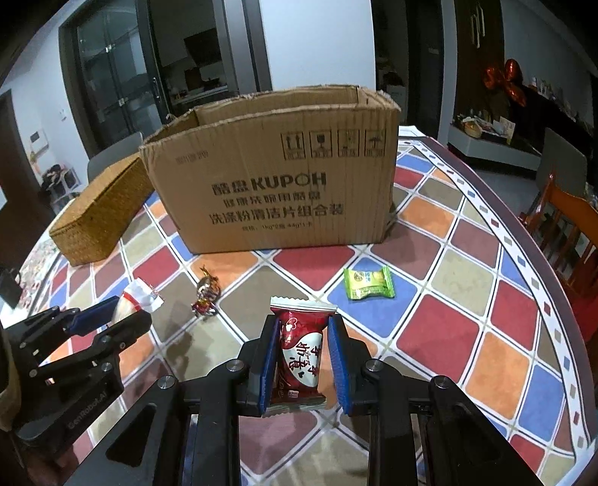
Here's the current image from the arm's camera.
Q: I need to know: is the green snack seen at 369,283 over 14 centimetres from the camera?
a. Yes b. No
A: a. Yes
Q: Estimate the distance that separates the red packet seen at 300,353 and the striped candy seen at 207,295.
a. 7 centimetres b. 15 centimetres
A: b. 15 centimetres
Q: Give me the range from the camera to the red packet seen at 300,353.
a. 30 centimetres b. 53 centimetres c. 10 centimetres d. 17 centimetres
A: c. 10 centimetres
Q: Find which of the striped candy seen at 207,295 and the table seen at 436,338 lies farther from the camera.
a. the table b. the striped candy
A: b. the striped candy
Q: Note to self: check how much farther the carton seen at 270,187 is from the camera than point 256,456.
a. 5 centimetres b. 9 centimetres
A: b. 9 centimetres
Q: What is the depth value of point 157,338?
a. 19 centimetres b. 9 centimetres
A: a. 19 centimetres
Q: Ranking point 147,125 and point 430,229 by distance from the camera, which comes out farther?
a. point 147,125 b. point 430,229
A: a. point 147,125
